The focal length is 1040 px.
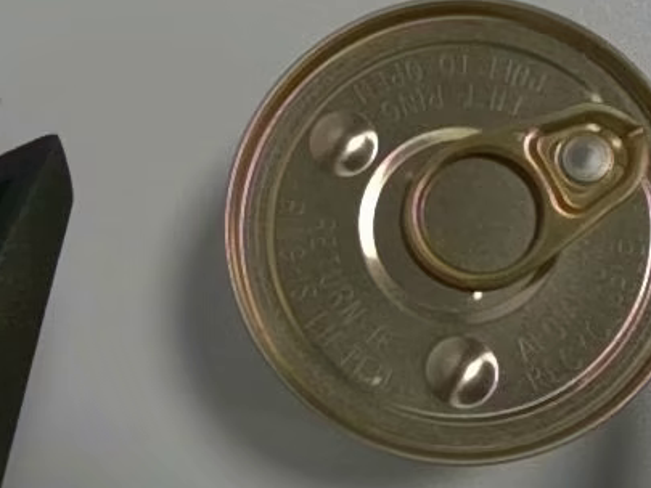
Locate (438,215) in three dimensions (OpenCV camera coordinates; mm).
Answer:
(16, -4, 150)

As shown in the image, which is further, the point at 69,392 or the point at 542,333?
the point at 69,392

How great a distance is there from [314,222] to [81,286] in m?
0.073

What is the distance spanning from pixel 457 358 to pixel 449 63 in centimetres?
4.4

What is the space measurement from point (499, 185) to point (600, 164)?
15mm

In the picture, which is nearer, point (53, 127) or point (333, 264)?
point (333, 264)

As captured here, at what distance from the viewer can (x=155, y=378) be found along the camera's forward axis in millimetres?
202

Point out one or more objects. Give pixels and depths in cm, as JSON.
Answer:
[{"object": "can", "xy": [465, 230], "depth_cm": 14.9}]

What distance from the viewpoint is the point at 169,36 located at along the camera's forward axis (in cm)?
21.4

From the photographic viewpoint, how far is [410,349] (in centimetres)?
14.6

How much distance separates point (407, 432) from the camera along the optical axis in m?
0.143

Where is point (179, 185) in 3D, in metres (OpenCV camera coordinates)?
(-0.029, -0.012, 0.208)

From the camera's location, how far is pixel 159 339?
0.203 metres

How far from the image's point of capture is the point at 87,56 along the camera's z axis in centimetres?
21.5

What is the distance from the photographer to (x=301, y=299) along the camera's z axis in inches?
5.86

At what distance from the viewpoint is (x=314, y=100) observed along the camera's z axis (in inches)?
6.11

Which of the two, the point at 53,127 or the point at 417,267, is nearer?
the point at 417,267

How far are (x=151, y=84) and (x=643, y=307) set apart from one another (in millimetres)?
113
